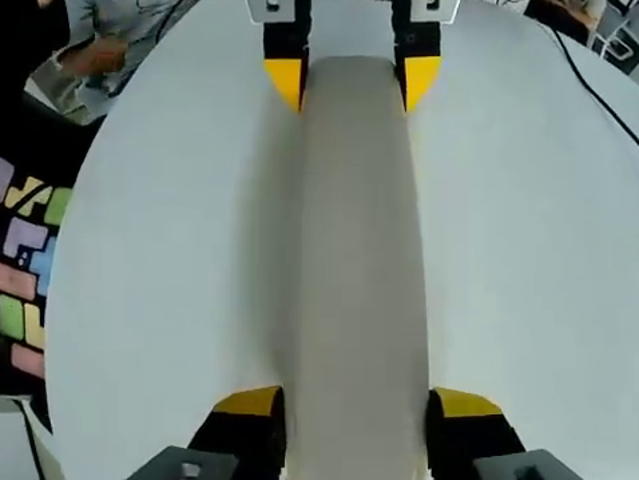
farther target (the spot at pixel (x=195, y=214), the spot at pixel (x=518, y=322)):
spot at pixel (x=195, y=214)
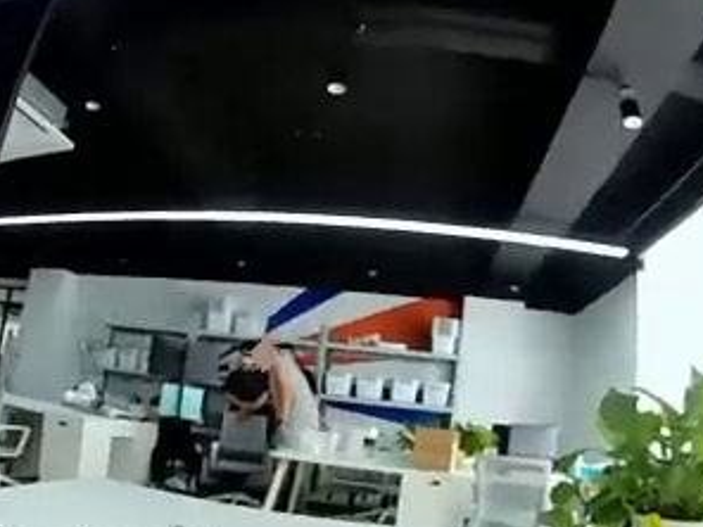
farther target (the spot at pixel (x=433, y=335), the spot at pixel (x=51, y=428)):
spot at pixel (x=433, y=335)
